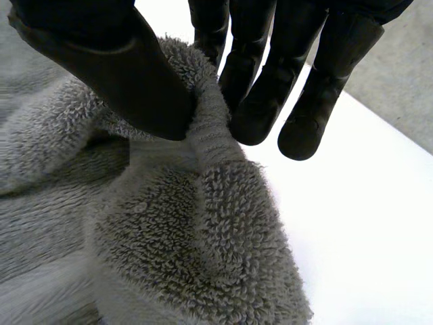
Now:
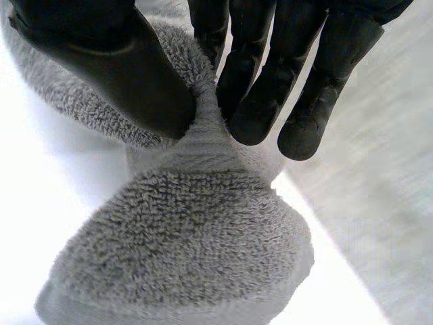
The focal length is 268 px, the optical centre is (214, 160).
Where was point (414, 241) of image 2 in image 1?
out of view
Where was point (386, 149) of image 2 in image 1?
out of view
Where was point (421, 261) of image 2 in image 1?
out of view
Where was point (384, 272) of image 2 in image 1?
out of view
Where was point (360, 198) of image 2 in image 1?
[411, 46]
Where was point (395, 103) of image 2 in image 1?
out of view
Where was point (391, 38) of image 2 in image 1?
out of view
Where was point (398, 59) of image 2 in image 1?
out of view
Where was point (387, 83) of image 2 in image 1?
out of view
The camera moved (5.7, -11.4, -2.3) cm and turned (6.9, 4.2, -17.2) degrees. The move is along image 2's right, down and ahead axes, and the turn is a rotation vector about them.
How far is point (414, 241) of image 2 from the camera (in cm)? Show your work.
In image 1: out of view, so can't triangulate
Depth ≈ 49.3 cm
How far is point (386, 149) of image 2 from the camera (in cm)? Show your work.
In image 1: out of view, so can't triangulate
Depth ≈ 50.3 cm
